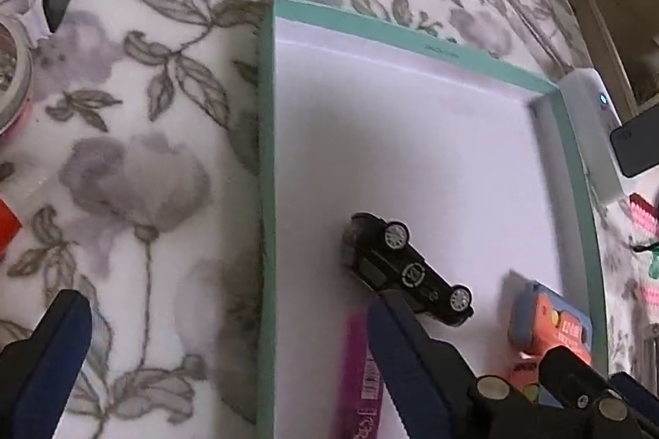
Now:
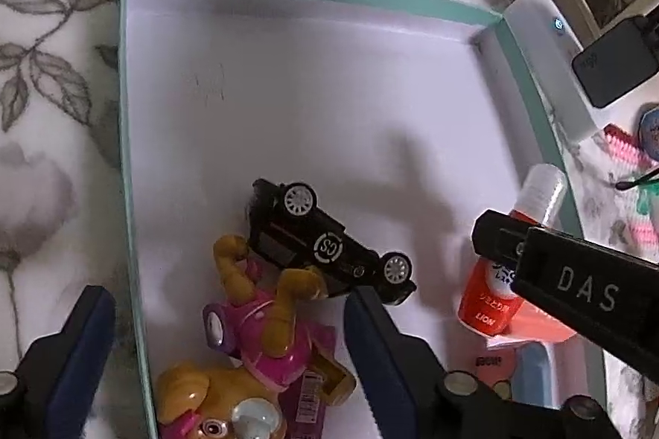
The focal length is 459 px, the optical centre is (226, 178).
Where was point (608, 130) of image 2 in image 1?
[633, 198]
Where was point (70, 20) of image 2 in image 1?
[211, 33]
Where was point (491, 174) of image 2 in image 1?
[534, 225]
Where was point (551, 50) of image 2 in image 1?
[594, 122]
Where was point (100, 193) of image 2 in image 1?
[233, 188]
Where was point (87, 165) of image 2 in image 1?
[223, 163]
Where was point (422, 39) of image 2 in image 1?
[491, 98]
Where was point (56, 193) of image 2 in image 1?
[195, 182]
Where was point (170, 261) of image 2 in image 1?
[287, 253]
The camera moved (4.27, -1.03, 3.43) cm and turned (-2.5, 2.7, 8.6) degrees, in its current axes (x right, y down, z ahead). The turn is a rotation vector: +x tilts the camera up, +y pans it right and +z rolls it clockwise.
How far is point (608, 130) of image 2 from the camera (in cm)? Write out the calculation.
Same point in image 1: (633, 198)
Lens distortion: too large to triangulate
Depth by eye ≈ 29.5 cm
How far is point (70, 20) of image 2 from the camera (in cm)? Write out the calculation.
Same point in image 1: (211, 33)
Lens distortion: too large to triangulate
Depth by eye ≈ 19.9 cm
